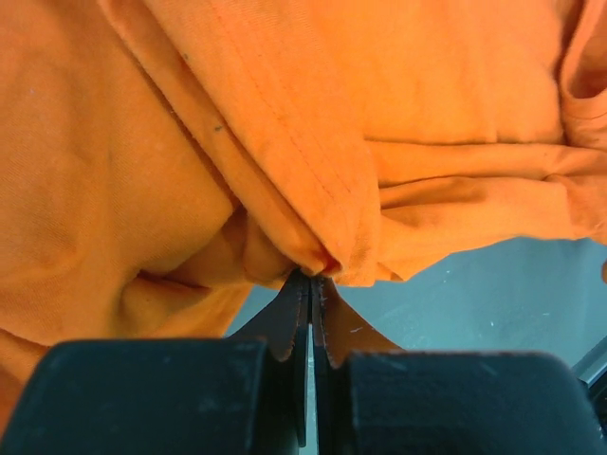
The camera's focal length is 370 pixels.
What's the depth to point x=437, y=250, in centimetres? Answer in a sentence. From the lens, point x=437, y=250 is about 18.4 centimetres away.
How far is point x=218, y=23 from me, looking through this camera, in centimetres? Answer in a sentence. Looking through the camera, point x=218, y=23 is about 10.4 centimetres away.
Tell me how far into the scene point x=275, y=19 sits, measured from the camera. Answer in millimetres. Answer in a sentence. Relative to the camera, point x=275, y=19 sits at a depth of 115 millimetres.
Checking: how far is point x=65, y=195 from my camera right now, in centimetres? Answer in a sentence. The camera is separated from point x=65, y=195 by 11.4 centimetres.
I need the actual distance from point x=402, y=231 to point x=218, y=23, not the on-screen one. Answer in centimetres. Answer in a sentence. From point x=402, y=231 to point x=218, y=23 it is 10.9 centimetres.
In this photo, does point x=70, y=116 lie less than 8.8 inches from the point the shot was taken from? Yes.
